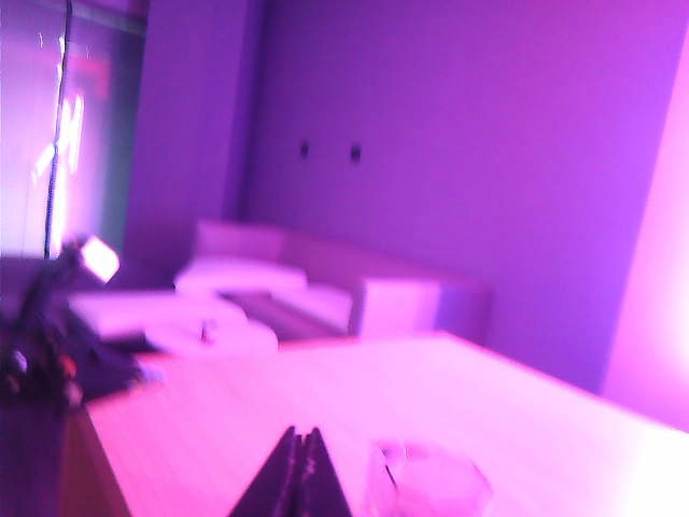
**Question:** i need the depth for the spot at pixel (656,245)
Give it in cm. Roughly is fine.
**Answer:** About 137 cm.

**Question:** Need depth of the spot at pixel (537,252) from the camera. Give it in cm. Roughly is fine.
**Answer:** That's 206 cm.

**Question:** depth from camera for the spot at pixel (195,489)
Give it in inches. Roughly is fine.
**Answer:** Roughly 18 in from the viewpoint.

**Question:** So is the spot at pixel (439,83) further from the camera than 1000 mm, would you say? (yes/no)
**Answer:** Yes

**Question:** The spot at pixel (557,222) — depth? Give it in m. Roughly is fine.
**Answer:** The camera is 2.00 m from the spot at pixel (557,222).

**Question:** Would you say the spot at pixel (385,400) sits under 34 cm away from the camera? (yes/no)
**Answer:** No

